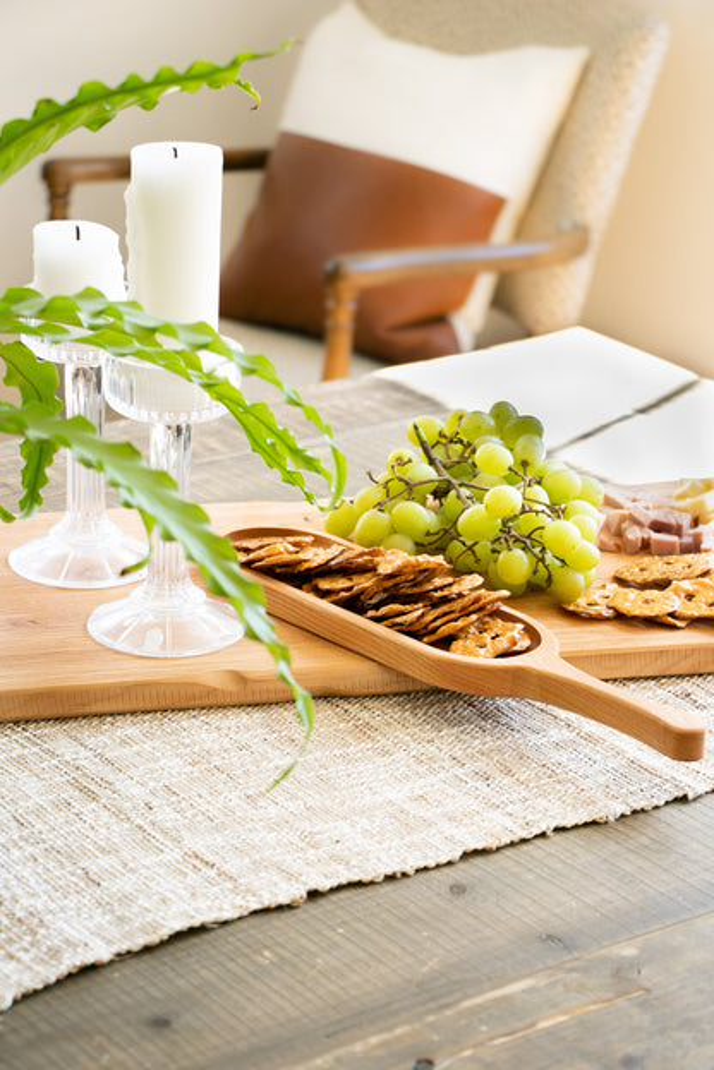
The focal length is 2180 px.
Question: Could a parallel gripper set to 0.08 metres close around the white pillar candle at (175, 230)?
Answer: yes

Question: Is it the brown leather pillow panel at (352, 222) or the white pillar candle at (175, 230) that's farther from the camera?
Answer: the brown leather pillow panel

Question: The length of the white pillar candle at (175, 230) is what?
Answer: around 0.11 metres

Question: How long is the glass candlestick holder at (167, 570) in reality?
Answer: around 0.19 metres

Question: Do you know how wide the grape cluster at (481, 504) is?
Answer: around 0.16 metres

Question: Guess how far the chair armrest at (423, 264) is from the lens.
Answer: around 2.85 metres

